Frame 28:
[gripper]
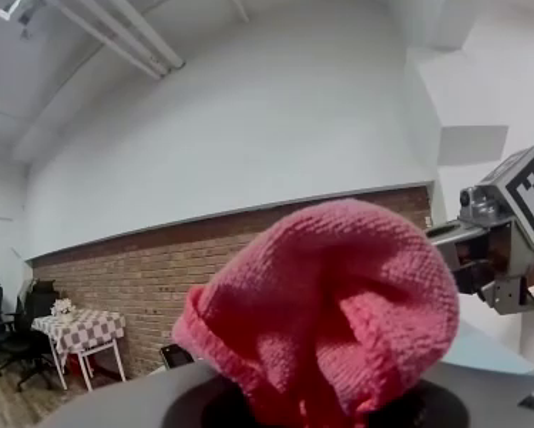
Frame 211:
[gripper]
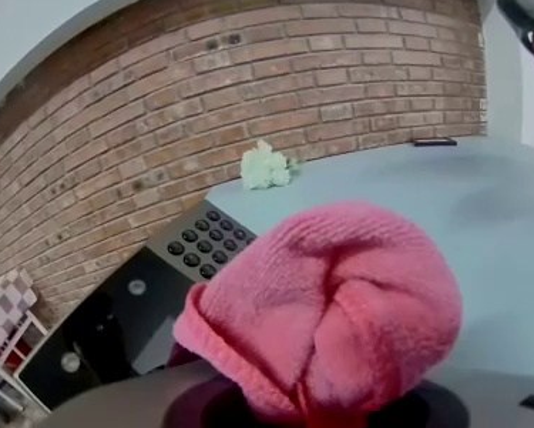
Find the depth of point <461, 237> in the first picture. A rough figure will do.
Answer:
roughly 13 cm
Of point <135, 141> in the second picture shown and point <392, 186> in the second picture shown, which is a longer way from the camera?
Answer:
point <135, 141> in the second picture shown
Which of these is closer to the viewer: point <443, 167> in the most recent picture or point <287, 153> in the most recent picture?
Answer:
point <443, 167> in the most recent picture
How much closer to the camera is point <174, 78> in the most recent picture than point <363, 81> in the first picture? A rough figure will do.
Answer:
51 cm
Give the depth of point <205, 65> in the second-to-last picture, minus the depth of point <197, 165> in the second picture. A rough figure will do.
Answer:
84 cm
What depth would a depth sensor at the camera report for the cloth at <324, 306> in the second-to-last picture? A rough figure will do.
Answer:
roughly 7 cm
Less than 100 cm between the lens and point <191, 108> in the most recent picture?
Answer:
yes
